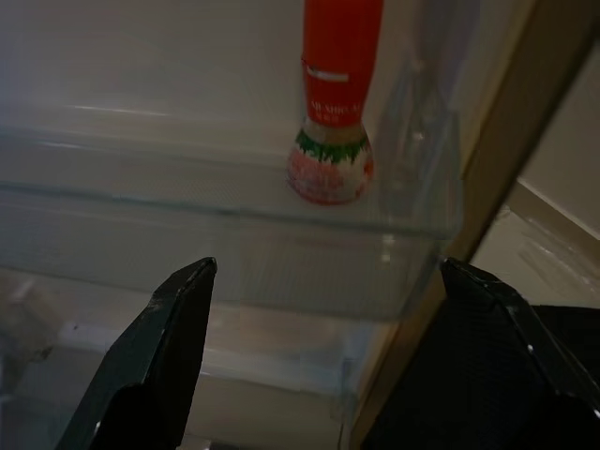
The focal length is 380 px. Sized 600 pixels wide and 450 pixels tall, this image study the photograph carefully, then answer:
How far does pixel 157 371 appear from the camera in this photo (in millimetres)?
67

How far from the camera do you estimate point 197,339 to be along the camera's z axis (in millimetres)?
92

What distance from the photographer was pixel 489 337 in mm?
81

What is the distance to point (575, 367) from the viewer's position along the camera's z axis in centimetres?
6.6

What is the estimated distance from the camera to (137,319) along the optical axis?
0.256 feet

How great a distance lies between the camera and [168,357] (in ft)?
0.235

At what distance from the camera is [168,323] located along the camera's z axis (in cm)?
7.5

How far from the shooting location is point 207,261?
0.105 metres

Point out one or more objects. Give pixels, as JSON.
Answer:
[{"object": "red-capped bottle", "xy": [335, 102]}, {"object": "fridge door shelf", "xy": [187, 235]}]
